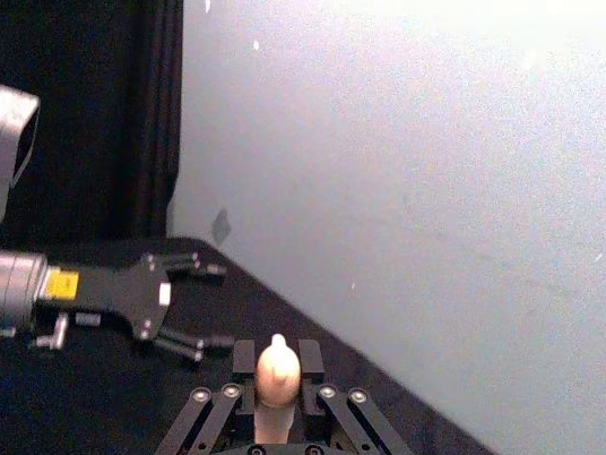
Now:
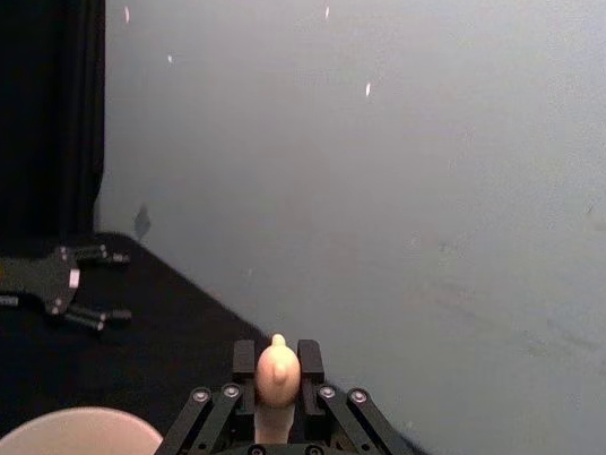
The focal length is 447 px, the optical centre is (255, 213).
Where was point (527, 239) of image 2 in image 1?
out of view
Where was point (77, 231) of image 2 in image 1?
[151, 235]
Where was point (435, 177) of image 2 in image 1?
out of view
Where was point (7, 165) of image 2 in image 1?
[82, 166]
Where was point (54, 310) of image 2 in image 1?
[143, 334]
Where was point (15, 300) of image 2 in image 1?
[97, 320]
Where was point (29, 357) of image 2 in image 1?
[109, 380]
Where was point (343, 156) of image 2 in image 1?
[488, 146]
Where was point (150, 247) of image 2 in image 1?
[230, 254]
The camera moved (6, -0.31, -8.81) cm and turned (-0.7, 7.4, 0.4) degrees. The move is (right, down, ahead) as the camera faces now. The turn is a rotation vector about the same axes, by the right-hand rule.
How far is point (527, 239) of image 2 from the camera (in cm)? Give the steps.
Same point in image 1: out of view, so can't triangulate
Depth ≈ 38.7 cm
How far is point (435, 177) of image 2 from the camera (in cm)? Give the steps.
Same point in image 1: out of view, so can't triangulate
Depth ≈ 44.6 cm
